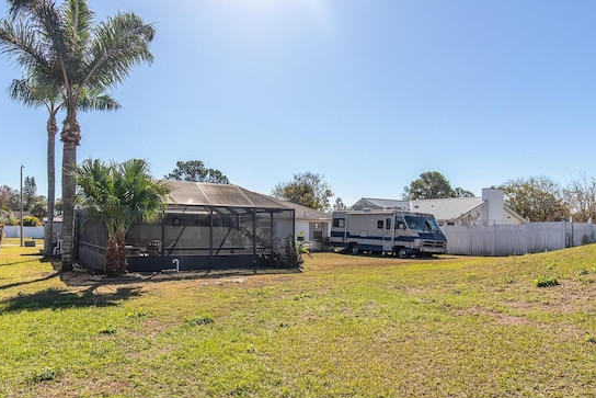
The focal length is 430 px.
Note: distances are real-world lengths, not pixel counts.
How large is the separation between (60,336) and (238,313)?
2.83 metres

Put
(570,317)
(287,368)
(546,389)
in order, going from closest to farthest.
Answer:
(546,389), (287,368), (570,317)

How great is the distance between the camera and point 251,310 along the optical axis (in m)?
7.80

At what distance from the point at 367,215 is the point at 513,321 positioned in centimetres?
1824

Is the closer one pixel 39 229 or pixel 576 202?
pixel 576 202

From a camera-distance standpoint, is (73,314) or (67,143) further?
(67,143)

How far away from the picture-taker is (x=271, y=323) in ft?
22.1

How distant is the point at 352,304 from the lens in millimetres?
8151

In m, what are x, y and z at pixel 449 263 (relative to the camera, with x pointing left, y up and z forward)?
(-5.62, -2.41, 16.28)

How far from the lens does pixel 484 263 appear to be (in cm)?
1312

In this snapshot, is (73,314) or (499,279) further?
(499,279)

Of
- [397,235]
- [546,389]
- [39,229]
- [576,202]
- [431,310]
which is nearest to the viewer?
[546,389]

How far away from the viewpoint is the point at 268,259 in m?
15.9

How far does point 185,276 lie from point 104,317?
5.90 m

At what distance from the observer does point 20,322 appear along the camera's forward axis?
21.6 feet

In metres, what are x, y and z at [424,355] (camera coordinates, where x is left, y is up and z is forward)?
(-1.45, -1.80, 4.99)

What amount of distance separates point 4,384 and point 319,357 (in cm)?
327

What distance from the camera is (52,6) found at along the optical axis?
1213 cm

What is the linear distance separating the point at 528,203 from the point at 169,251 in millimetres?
33772

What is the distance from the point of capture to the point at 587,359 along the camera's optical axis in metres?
4.53

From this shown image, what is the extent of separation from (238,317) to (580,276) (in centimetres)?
635

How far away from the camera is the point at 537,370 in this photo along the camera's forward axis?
4386 mm

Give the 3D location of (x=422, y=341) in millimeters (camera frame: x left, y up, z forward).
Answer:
(-1580, -1817, 5547)
